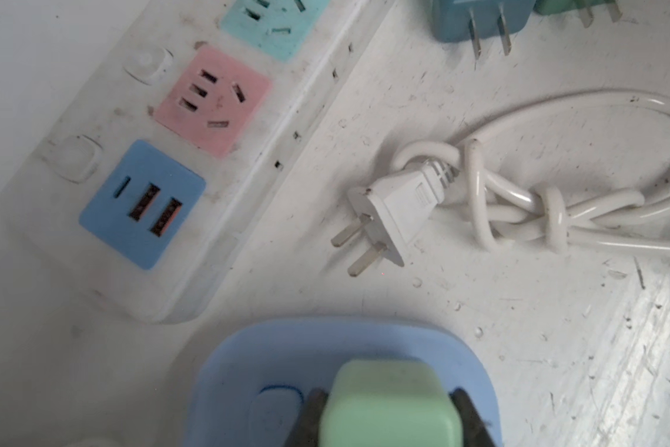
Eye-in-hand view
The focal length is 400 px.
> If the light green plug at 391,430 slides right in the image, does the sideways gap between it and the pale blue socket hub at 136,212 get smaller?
no
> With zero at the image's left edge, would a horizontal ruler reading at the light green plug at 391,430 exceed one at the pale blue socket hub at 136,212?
yes
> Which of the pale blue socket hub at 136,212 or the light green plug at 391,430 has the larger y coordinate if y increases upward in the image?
the pale blue socket hub
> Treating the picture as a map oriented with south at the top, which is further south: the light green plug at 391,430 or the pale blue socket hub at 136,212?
the pale blue socket hub
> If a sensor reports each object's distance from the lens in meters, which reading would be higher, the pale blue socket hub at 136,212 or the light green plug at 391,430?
the pale blue socket hub
